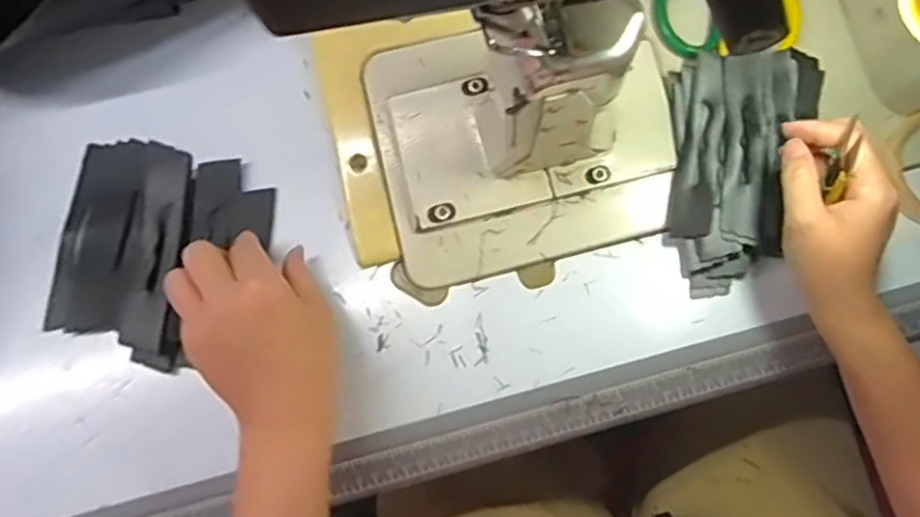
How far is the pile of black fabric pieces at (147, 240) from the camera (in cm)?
46.5
